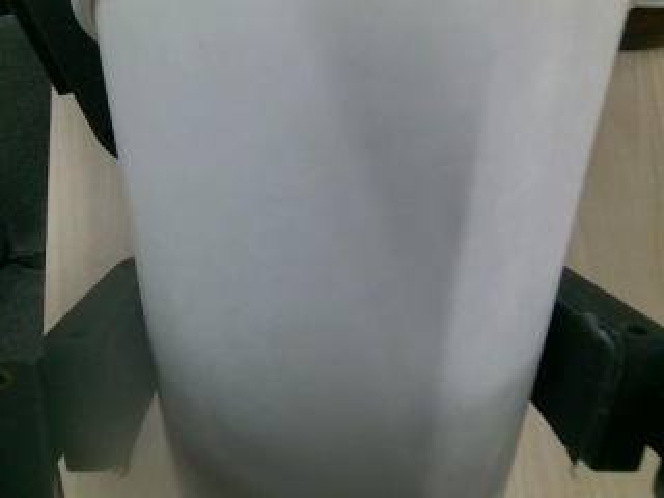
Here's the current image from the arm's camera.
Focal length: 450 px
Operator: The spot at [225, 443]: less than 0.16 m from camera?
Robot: yes
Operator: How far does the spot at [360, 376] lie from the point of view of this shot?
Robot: roughly 0.061 m
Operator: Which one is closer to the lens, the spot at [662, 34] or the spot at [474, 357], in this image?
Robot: the spot at [474, 357]
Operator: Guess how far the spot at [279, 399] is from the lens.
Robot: roughly 0.063 m
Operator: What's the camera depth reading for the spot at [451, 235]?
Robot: roughly 0.055 m
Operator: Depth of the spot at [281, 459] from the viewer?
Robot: roughly 0.068 m
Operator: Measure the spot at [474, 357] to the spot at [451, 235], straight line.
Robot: roughly 0.020 m
